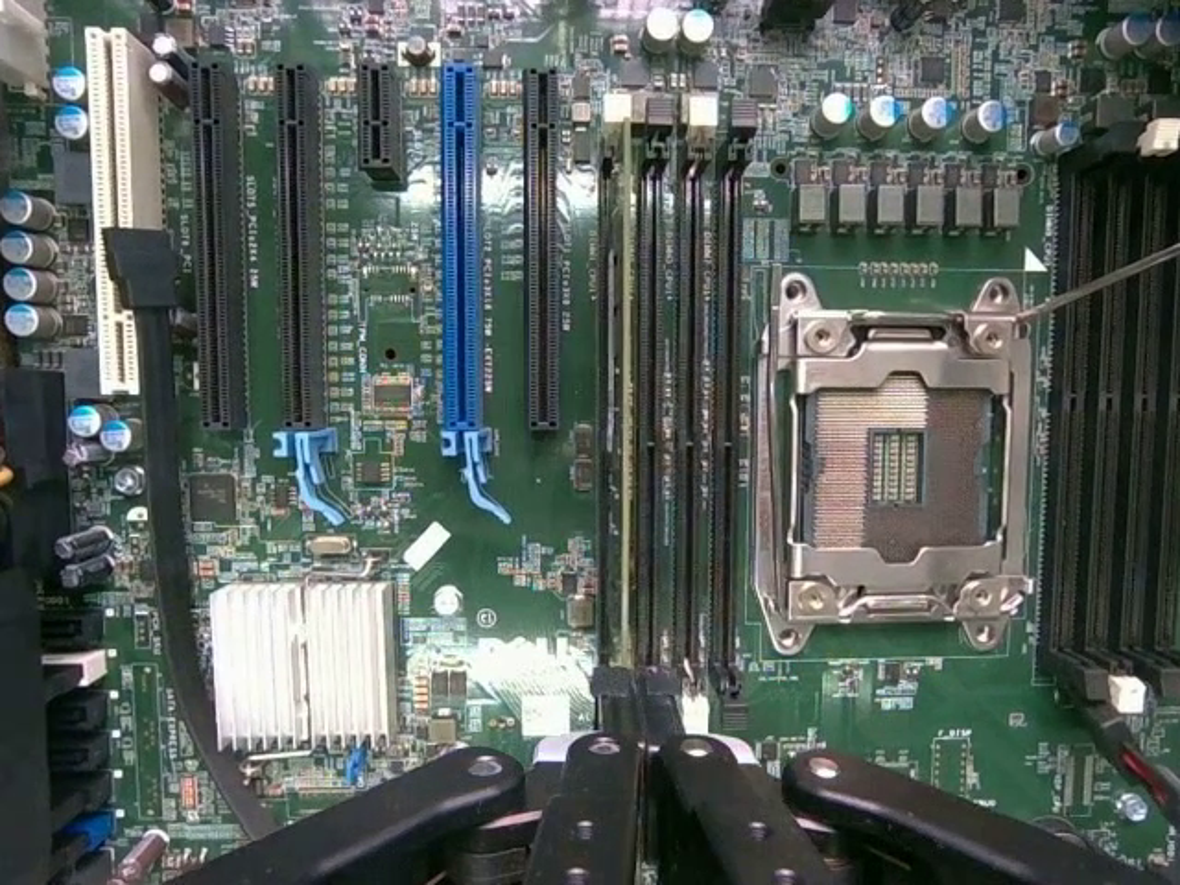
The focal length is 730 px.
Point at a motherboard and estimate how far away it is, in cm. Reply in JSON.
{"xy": [485, 351], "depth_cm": 19.1}
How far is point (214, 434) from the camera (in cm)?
19.0
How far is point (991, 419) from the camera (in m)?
0.197
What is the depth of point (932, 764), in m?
0.205
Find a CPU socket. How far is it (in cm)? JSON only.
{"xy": [891, 415], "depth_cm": 19.5}
